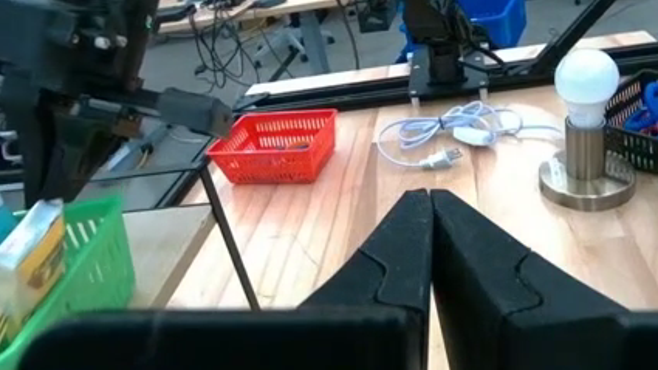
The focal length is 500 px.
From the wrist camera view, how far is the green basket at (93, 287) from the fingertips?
25.1 cm
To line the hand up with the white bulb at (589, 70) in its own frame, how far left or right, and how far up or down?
18.2 cm right, then 5.4 cm down
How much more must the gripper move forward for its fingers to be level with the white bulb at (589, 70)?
36.8 cm
